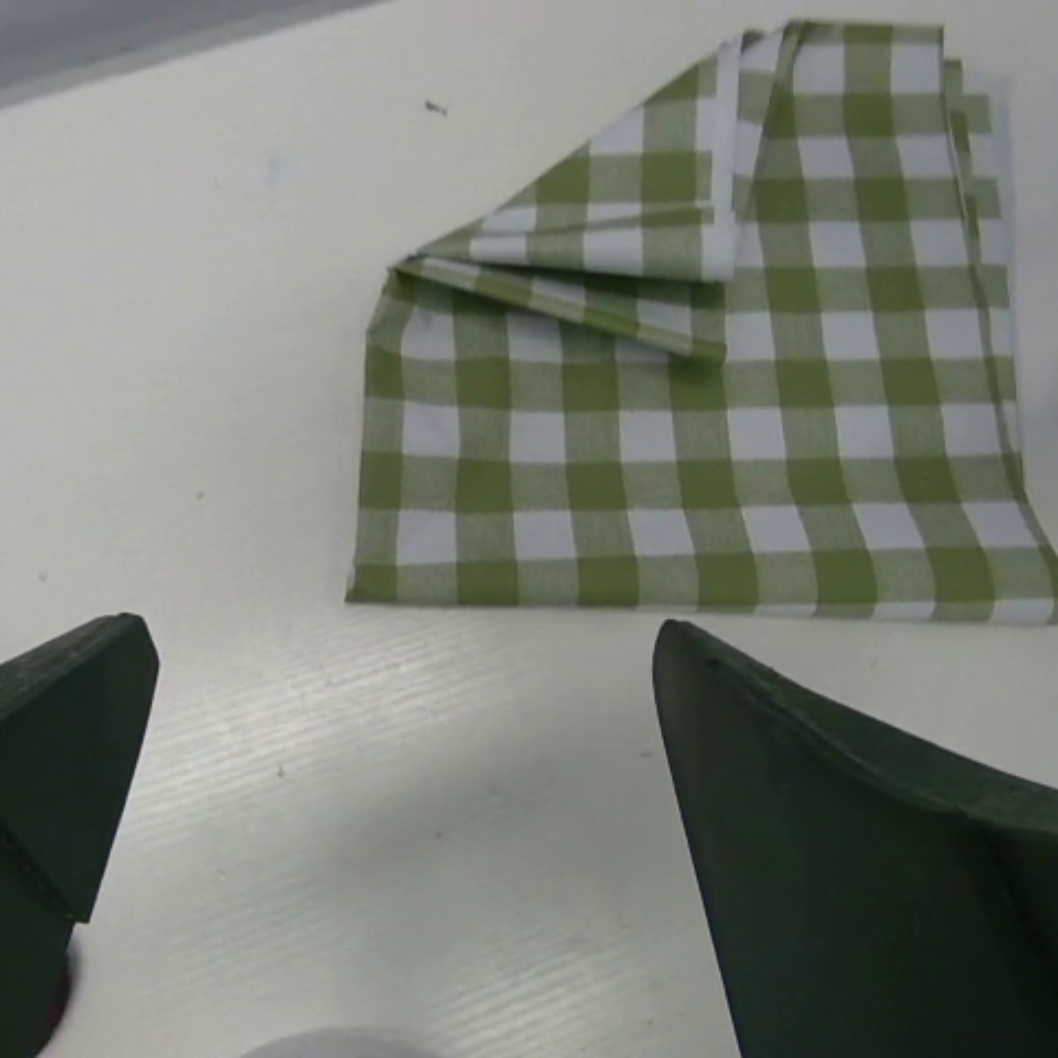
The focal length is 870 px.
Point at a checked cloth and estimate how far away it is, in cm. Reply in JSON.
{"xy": [704, 375], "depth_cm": 39.3}
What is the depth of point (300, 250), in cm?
41.1
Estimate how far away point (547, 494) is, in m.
0.379
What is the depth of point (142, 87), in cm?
43.4
